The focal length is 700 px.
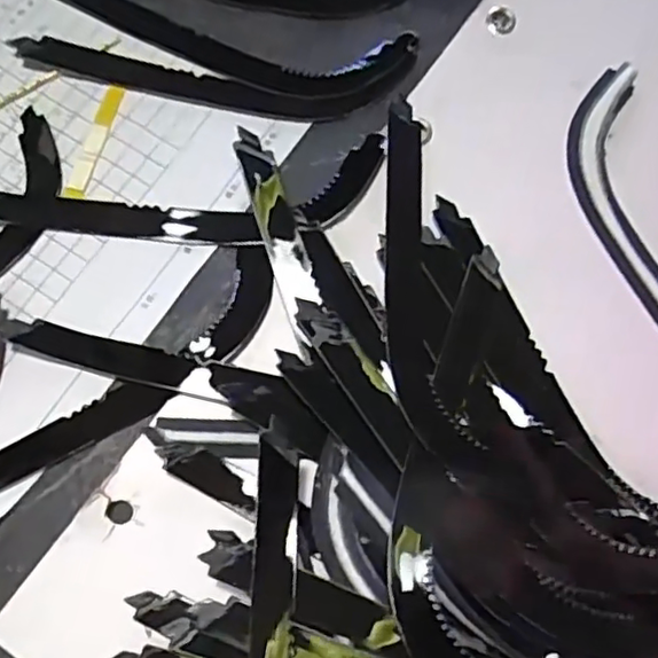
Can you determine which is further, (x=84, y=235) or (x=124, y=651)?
(x=84, y=235)

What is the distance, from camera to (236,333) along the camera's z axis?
337 millimetres

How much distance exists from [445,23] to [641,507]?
0.878 ft

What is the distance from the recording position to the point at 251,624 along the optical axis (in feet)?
0.909

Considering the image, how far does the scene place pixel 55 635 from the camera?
284 mm

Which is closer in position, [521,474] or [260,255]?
[521,474]

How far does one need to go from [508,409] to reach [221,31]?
255 millimetres

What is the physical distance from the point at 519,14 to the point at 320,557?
29.8 centimetres

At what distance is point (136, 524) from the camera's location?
0.302m

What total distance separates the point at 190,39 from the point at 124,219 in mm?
113

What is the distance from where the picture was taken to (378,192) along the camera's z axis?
0.355 meters

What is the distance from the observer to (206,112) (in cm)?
37.7

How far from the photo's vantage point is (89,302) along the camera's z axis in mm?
341

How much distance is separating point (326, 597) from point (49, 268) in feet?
0.679

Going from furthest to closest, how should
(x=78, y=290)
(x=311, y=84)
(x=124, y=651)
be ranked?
(x=311, y=84) → (x=78, y=290) → (x=124, y=651)

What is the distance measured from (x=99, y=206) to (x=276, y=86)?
0.369 ft

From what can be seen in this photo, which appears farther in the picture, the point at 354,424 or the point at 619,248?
the point at 619,248

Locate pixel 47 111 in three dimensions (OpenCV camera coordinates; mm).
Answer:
(-150, -114, 381)

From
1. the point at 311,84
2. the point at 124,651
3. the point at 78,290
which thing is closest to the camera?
the point at 124,651

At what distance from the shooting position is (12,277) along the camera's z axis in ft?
1.128

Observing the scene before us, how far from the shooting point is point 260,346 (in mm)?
333

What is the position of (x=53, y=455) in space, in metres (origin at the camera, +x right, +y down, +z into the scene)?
(-0.127, 0.059, 0.314)

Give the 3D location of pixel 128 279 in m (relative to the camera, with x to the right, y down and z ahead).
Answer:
(-0.099, -0.024, 0.346)
